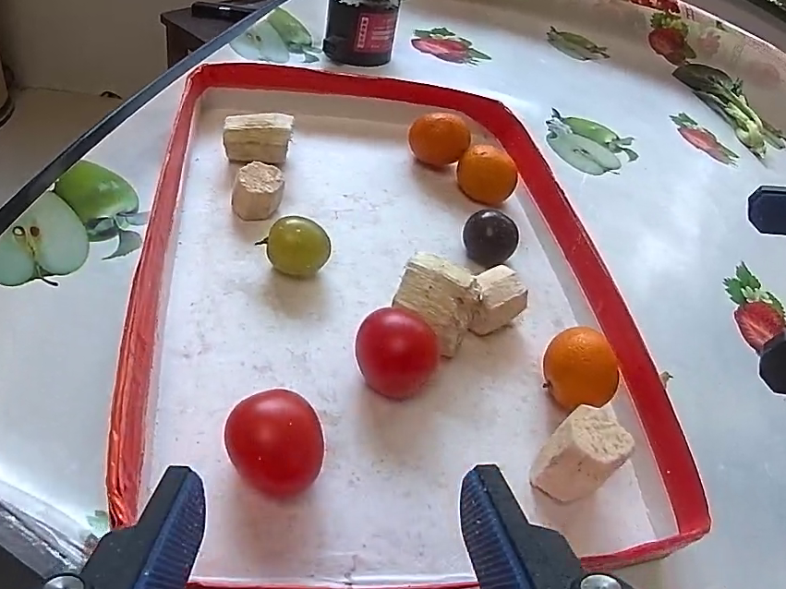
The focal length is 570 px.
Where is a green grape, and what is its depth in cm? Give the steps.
Location: (295, 243)
Opposite edges: (273, 223), (319, 269)
Apparent size = sqrt((319 - 273)^2 + (269 - 223)^2) = 65 px
Actual size: about 2.8 cm
Distance = focal length * actual size / apparent size = 570 * 2.8 / 65 = 24.6 cm
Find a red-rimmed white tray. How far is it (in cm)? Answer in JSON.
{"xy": [218, 327], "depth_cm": 22.7}
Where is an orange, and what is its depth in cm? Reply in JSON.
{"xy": [582, 372], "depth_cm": 20.6}
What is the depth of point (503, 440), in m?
0.212
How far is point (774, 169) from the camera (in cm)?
44.4
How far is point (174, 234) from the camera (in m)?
0.255
